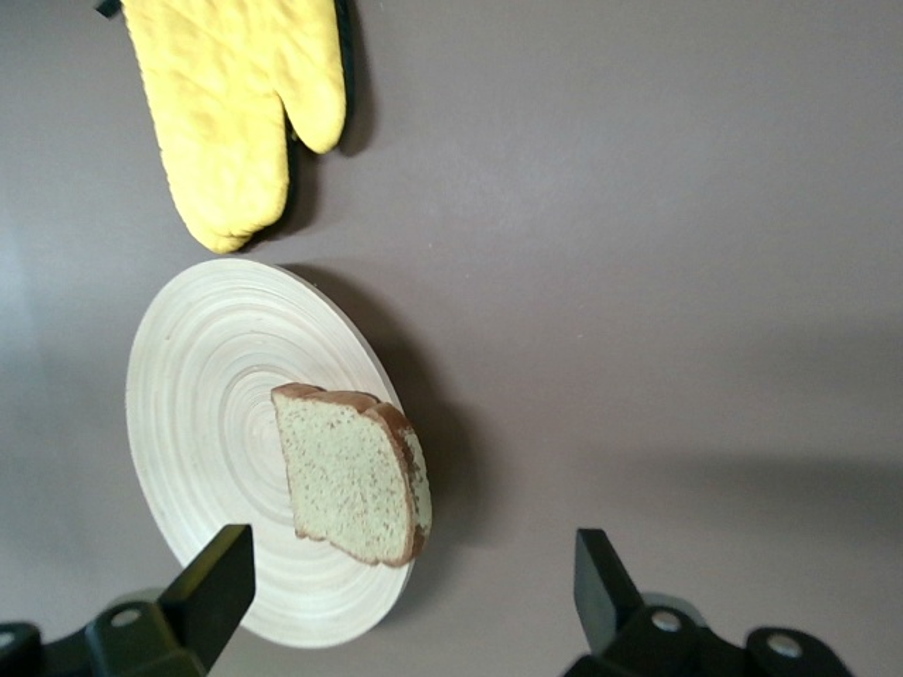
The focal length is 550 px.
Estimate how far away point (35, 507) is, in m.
0.671
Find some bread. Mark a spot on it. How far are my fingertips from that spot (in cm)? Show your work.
Where the fingertips would meet: at (419, 539), depth ~ 16.4 cm
Bread: at (356, 468), depth ~ 34.4 cm
Forward = object depth - fingertip depth = 34.4 - 16.4 = 18.0 cm
Right of the fingertips ~ -5.2 cm
Down from the fingertips ~ 2.1 cm
Total distance = sqrt(forward**2 + right**2 + down**2) = sqrt(18.0**2 + (-5.2)**2 + 2.1**2) = 18.9 cm
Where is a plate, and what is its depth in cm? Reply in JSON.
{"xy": [236, 327], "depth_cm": 41.6}
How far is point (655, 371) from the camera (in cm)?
29.9
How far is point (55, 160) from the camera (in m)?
0.530
